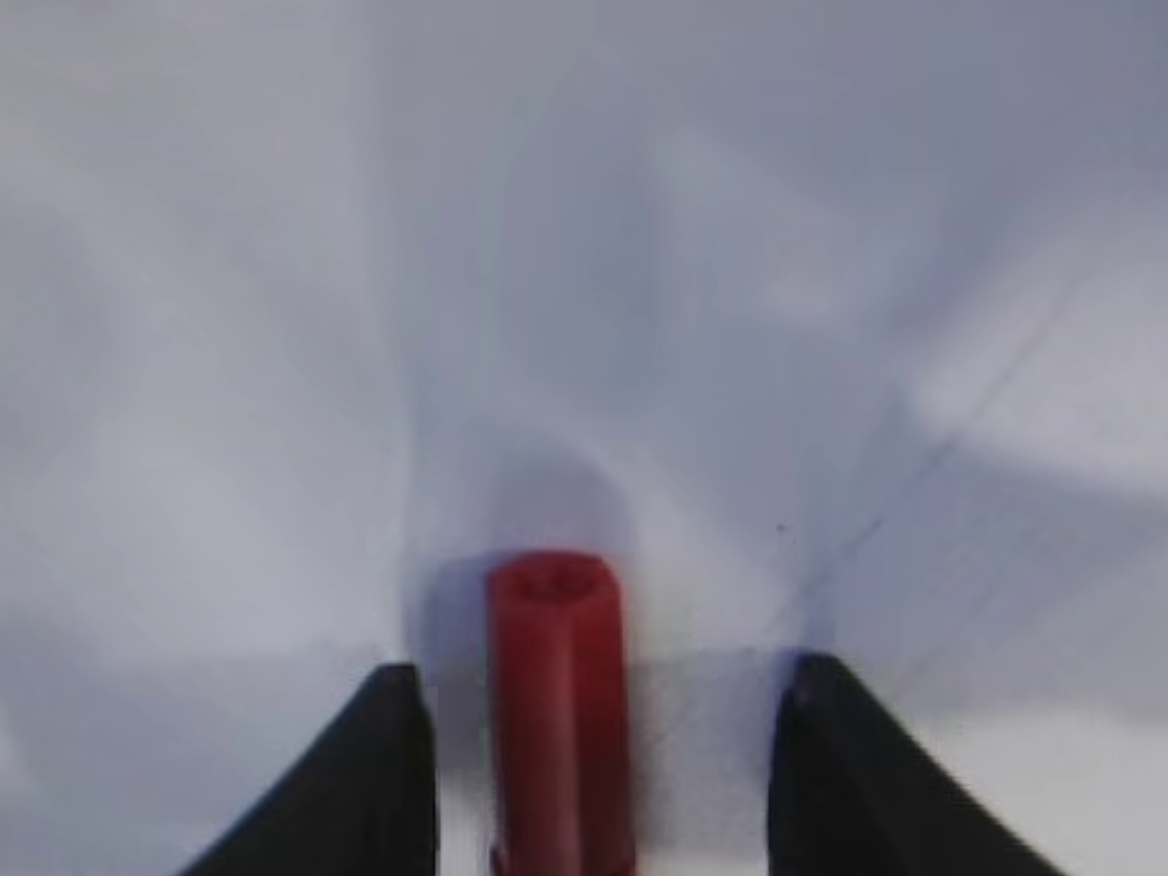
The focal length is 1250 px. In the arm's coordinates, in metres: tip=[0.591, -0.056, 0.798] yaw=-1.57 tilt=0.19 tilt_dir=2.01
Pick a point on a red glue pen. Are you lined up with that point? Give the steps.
Red glue pen: at (564, 854)
Where the gripper would land: (595, 696)
Error right in the image ≈ -0.001 m
Error up in the image ≈ -0.007 m
Image right, in the arm's axes = (cos(yaw), sin(yaw)) = (cos(-1.57), sin(-1.57)) = (0.001, -1.000)
Image up, in the arm's axes = (-sin(yaw), cos(yaw)) = (1.000, 0.001)
Move = error right × image right + error up × image up = -0.001 × (0.001, -1.000) + (-0.007) × (1.000, 0.001) = (-0.007, 0.001) m
Target = tip + move = (0.591, -0.056) + (-0.007, 0.001) = (0.584, -0.055) m
Length of the move = √((-0.007)² + 0.001²) = 0.007 m
Lined up (within 0.02 m)? 0.007 < 0.02, so yes
